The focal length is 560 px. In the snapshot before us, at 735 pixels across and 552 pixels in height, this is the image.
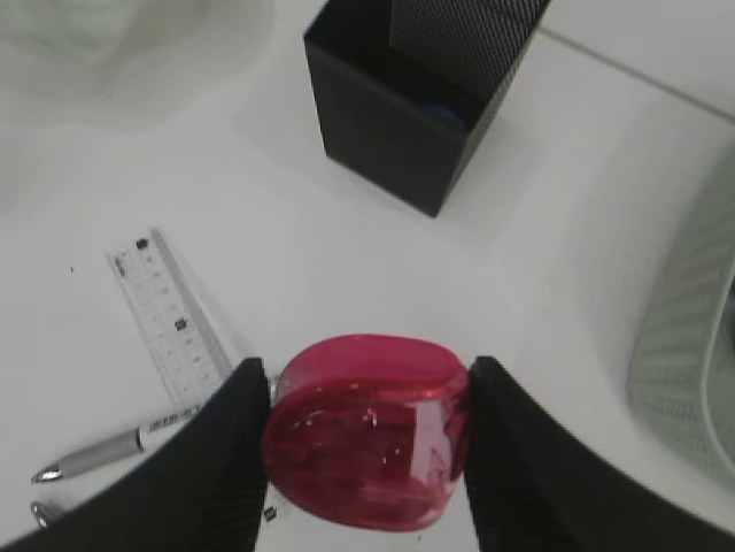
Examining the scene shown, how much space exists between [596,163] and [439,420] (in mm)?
254

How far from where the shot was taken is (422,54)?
1.010 feet

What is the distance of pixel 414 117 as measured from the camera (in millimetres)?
212

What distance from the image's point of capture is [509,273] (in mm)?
301

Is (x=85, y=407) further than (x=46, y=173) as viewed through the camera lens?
No

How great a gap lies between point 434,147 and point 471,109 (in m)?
0.104

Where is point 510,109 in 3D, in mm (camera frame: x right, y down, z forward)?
(80, -82, 321)

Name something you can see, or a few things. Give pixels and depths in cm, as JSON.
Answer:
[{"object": "pink pencil sharpener", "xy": [369, 428], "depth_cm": 10.0}]

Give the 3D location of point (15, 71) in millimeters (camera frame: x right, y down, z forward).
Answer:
(-204, -105, 327)

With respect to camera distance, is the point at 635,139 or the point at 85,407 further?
the point at 635,139

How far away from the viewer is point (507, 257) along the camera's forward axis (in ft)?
0.994

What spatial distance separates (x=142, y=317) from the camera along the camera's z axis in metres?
0.295

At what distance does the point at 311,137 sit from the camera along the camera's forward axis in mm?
317

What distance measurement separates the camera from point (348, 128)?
25.9 centimetres

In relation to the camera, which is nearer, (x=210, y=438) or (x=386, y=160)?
(x=210, y=438)

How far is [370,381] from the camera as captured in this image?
10.0cm

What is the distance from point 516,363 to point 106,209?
0.768 ft
